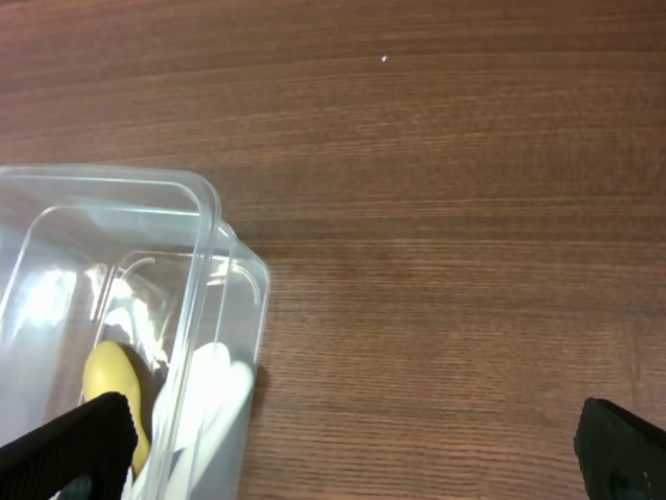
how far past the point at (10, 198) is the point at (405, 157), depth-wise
56 mm
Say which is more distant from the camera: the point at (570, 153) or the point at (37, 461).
the point at (570, 153)
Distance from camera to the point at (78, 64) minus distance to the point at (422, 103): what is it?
78 mm
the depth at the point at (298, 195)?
294 mm
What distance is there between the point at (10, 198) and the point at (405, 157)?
213 mm
